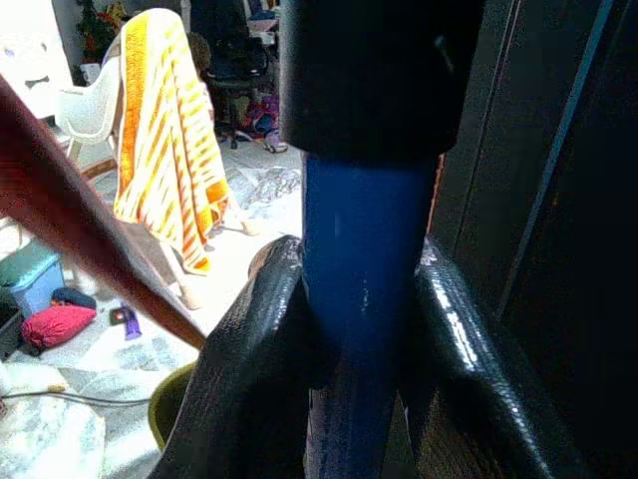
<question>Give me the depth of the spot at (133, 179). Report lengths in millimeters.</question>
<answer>Its depth is about 1166 millimeters.</answer>
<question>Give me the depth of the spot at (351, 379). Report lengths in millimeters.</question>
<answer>Its depth is about 74 millimeters.</answer>
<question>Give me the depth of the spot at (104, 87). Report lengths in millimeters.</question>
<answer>Its depth is about 1117 millimeters.</answer>
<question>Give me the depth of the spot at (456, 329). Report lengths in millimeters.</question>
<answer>Its depth is about 60 millimeters.</answer>
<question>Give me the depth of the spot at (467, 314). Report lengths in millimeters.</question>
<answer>Its depth is about 62 millimeters.</answer>
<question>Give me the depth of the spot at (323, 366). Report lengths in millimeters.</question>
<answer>Its depth is about 73 millimeters.</answer>
